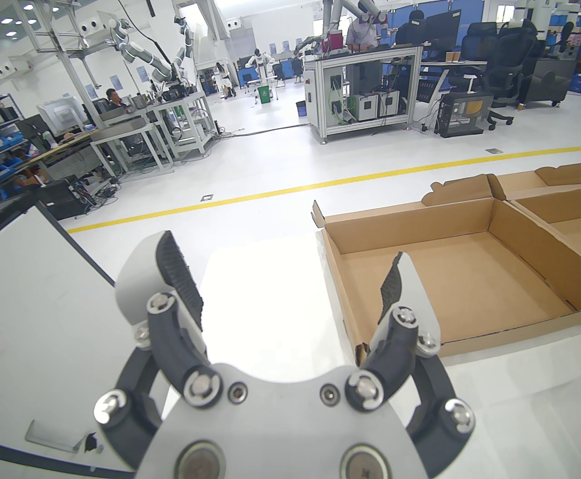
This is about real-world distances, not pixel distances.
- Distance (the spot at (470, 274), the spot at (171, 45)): 543 centimetres
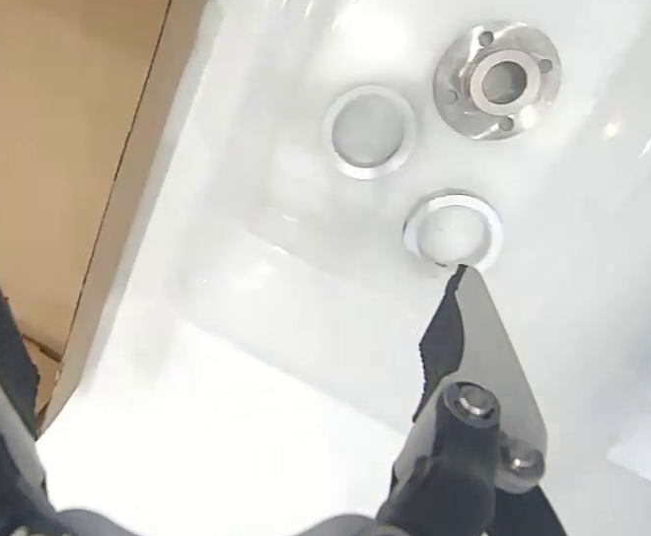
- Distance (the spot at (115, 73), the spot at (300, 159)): 12 centimetres
